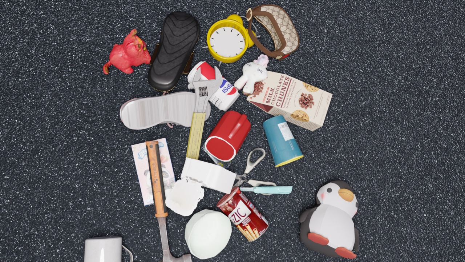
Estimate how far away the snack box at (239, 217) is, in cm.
82.6
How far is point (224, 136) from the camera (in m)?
0.78
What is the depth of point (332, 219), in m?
0.78
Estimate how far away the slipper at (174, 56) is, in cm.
87.7
